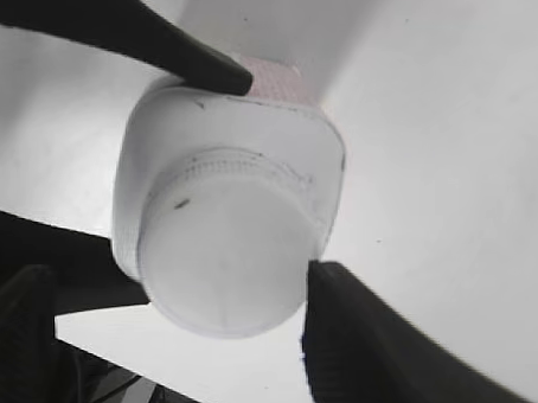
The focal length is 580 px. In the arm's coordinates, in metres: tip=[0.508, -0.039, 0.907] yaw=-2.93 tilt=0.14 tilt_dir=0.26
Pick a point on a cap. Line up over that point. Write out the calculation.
Cap: at (225, 261)
Where the gripper would land: (181, 304)
Gap right in the image ≈ 0.009 m
Gap up in the image ≈ 0.010 m
Image right, in the arm's axes = (cos(yaw), sin(yaw)) = (cos(-2.93), sin(-2.93)) = (-0.978, -0.210)
Image up, in the arm's axes = (-sin(yaw), cos(yaw)) = (0.210, -0.978)
Move = gap right × image right + gap up × image up = 0.009 × (-0.978, -0.210) + 0.010 × (0.210, -0.978) = (-0.007, -0.012) m
New position = tip + move = (0.508, -0.039) + (-0.007, -0.012) = (0.501, -0.051) m
Distance to move = √((-0.007)² + (-0.012)²) = 0.014 m
Lined up already (within 0.02 m)? 0.014 < 0.02, so yes
